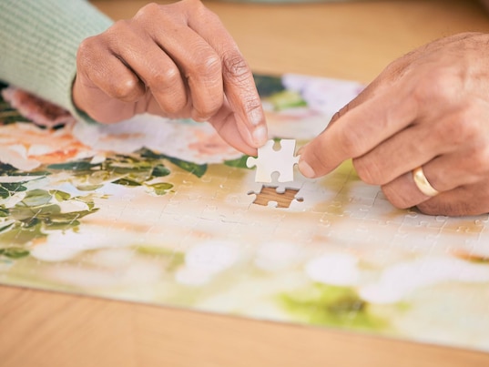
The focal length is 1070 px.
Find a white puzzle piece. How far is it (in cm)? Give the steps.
Location: (274, 161)
Opposite edges: (256, 170), (294, 151)
Span in pixels = √((294 − 256)² + (170 − 151)²) = 42 px
Actual span ≈ 2.3 cm
Distance from the camera = focal length × actual span / span in pixels = 1070 × 2.3 / 42 = 58.6 cm
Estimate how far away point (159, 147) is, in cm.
63.1
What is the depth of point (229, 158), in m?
0.620
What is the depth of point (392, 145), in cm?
53.2
